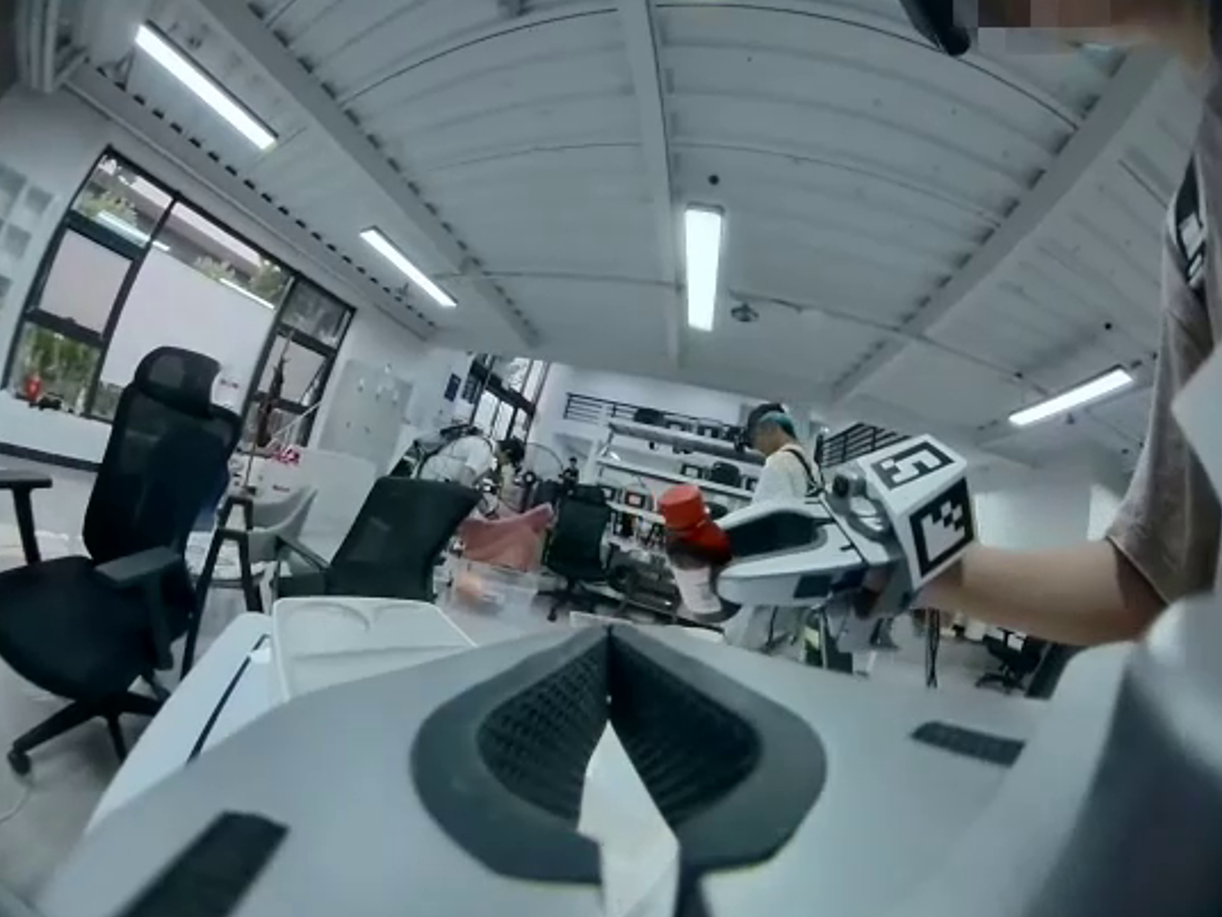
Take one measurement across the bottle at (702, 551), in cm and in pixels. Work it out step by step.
Real span ~ 4.3 cm
Endpoints: (671, 563), (729, 542)
Apparent span = sqrt((729 - 671)**2 + (563 - 542)**2) = 62 px
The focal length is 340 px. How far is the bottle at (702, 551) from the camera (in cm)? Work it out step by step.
Distance = focal length * real span / apparent span = 340 * 4.3 / 62 = 23.6 cm
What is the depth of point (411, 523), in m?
1.047
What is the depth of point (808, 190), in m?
1.422
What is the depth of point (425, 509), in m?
1.069
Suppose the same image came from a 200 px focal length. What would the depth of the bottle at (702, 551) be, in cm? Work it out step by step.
Distance = focal length * real span / apparent span = 200 * 4.3 / 62 = 13.9 cm
